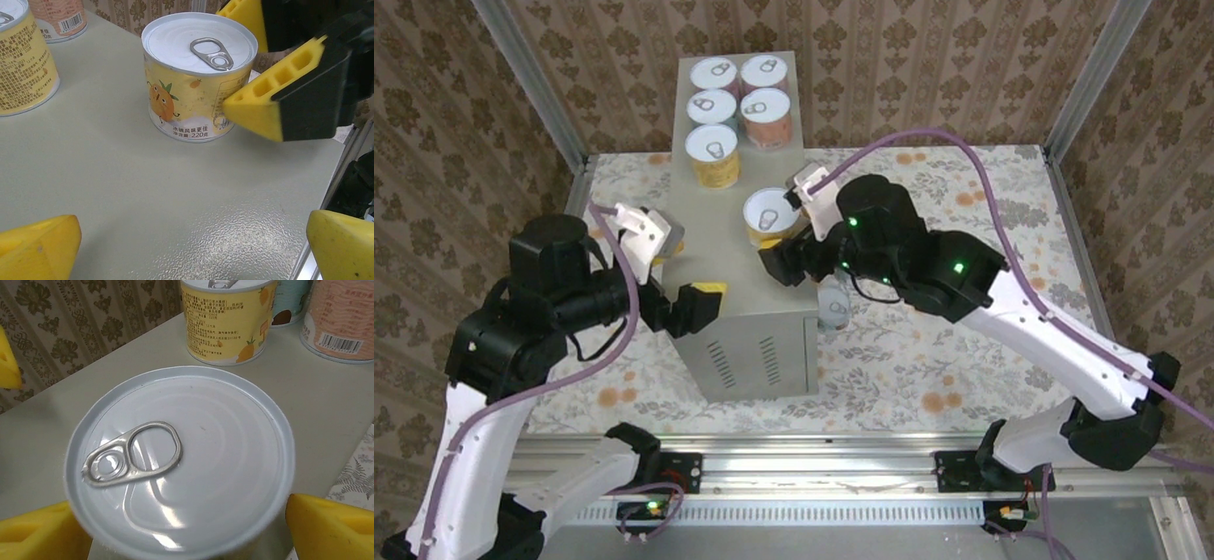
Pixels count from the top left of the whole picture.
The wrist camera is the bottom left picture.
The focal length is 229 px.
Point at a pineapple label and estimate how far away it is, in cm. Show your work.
Pixel: (225, 327)
Endpoints: (186, 324), (270, 323)
Size in the image = √((270 − 186)² + (324 − 323)²) = 84 px
True size ≈ 6.7 cm
Depth = focal length × true size ÷ size in the image = 229 × 6.7 ÷ 84 = 18.3 cm
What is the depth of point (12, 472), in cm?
14.3
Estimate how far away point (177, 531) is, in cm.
6.5
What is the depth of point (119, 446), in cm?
8.4
